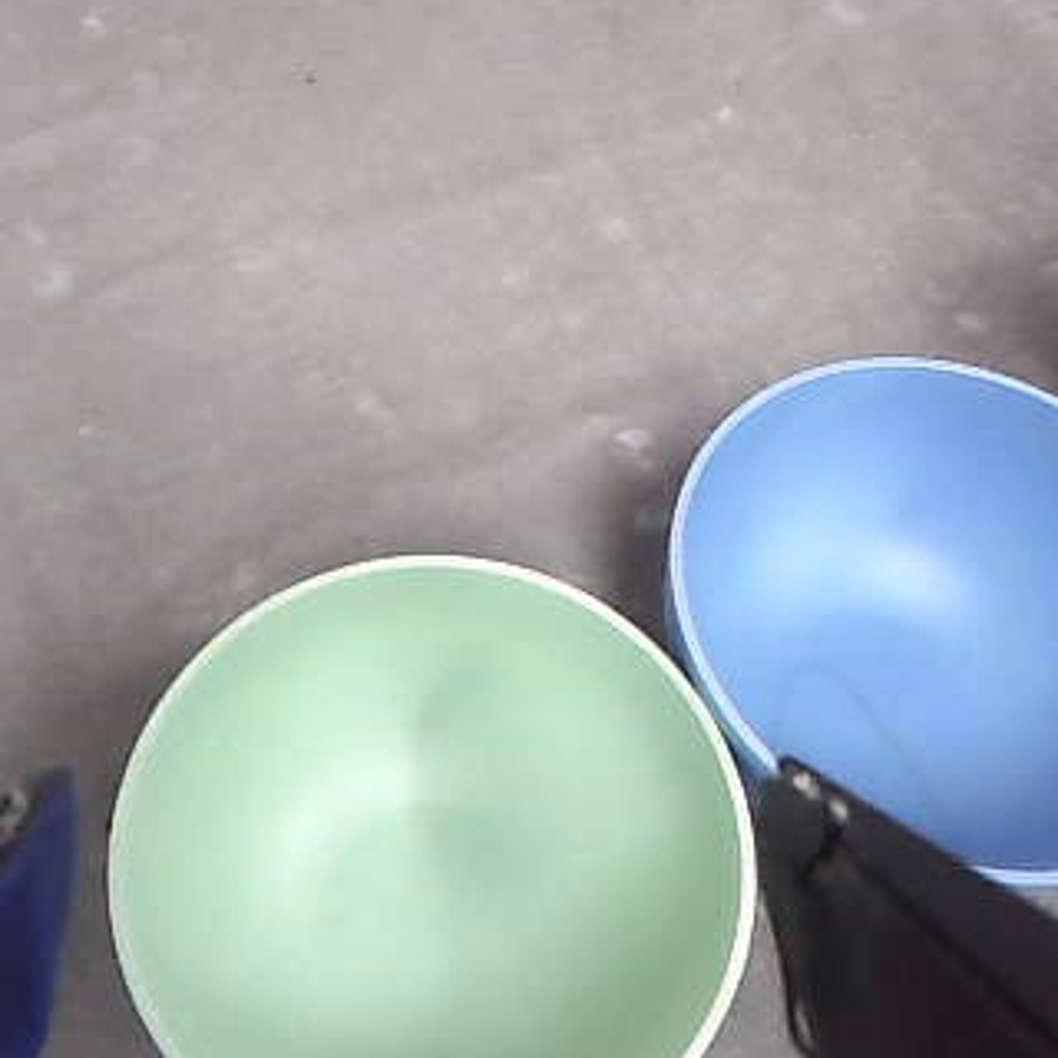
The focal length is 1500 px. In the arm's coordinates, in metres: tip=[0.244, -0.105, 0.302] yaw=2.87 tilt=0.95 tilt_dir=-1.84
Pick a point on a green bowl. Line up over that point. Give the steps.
Green bowl: at (438, 874)
Going straight down, the gripper lands: below the picture
Gap right in the picture ≈ 0.000 m
Gap up in the picture ≈ 0.105 m
Picture right, in the arm's axes = (cos(yaw), sin(yaw)) = (cos(2.87), sin(2.87)) = (-0.963, 0.268)
Picture up, in the arm's axes = (-sin(yaw), cos(yaw)) = (-0.268, -0.963)
Move = gap right × picture right + gap up × picture up = 0.000 × (-0.963, 0.268) + 0.105 × (-0.268, -0.963) = (-0.028, -0.101) m
Target = tip + move = (0.244, -0.105) + (-0.028, -0.101) = (0.216, -0.206) m
Distance to move = √((-0.028)² + (-0.101)²) = 0.105 m
Lined up to begin with (within 0.02 m)? 0.105 ≥ 0.02, so no
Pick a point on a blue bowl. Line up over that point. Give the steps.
Blue bowl: at (950, 600)
Going straight down, the gripper lands: below the picture
Gap right in the picture ≈ 0.155 m
Gap up in the picture ≈ 0.186 m
Picture right, in the arm's axes = (cos(yaw), sin(yaw)) = (cos(2.87), sin(2.87)) = (-0.963, 0.268)
Picture up, in the arm's axes = (-sin(yaw), cos(yaw)) = (-0.268, -0.963)
Move = gap right × picture right + gap up × picture up = 0.155 × (-0.963, 0.268) + 0.186 × (-0.268, -0.963) = (-0.199, -0.138) m
Target = tip + move = (0.244, -0.105) + (-0.199, -0.138) = (0.045, -0.243) m
Distance to move = √((-0.199)² + (-0.138)²) = 0.242 m
Lined up to begin with (within 0.02 m)? 0.242 ≥ 0.02, so no
